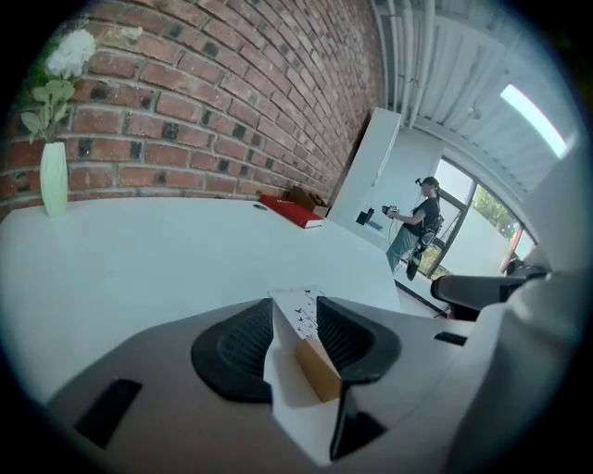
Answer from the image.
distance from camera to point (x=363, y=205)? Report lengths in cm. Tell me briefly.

Roughly 123.7 cm from the viewpoint.

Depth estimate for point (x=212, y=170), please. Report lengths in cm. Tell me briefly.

36.2 cm.

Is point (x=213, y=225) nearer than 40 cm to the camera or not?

Yes.

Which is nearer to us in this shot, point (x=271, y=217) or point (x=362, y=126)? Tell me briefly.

Point (x=271, y=217), I think.

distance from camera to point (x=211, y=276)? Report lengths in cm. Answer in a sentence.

The depth is 16.8 cm.

